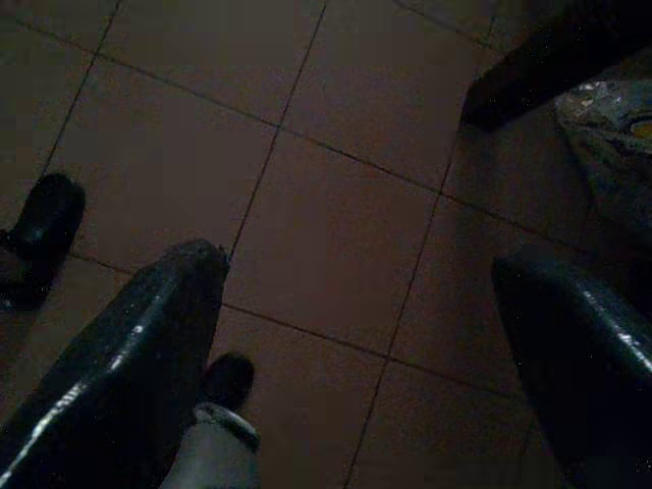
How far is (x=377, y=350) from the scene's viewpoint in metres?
0.65

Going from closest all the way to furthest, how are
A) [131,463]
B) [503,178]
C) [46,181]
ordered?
[131,463] → [46,181] → [503,178]

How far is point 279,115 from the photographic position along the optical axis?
0.65 meters

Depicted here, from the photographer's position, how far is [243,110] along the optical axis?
63.7cm

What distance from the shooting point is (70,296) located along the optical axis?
572mm

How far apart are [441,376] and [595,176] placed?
1.431ft

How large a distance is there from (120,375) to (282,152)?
24.00 inches

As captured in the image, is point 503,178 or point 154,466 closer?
point 154,466

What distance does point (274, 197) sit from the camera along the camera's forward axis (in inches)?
25.17

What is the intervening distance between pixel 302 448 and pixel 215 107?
53.2cm

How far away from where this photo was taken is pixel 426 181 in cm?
69.5

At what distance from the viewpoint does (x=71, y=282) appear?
57.5cm

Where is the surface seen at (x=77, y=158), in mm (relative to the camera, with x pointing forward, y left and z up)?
(590, 354, 114)

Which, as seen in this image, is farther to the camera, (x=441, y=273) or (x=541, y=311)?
(x=441, y=273)

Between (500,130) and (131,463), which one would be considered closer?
(131,463)

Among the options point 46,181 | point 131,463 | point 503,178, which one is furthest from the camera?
point 503,178

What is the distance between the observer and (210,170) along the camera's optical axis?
622mm

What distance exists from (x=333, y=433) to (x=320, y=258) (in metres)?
0.27

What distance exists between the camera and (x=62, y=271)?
575mm

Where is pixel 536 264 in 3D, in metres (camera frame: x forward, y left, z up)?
(0.082, -0.042, -0.005)

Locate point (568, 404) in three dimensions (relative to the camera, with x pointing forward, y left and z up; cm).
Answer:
(7.1, -4.2, -2.9)

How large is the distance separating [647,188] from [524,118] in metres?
0.23

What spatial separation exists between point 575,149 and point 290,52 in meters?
0.52
